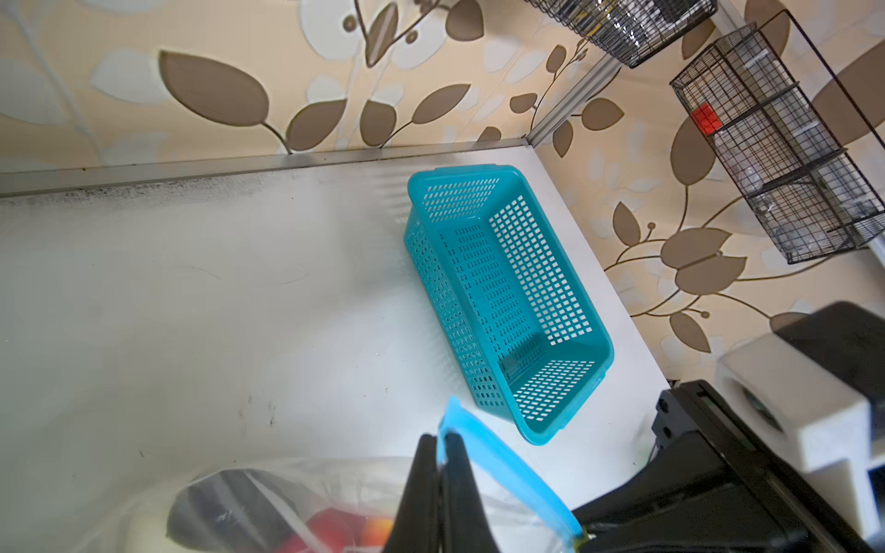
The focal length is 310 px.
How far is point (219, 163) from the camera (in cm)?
38.9
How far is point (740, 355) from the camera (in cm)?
11.5
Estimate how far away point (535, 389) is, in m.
0.473
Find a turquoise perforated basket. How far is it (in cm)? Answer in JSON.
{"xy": [530, 340], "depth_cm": 55.5}
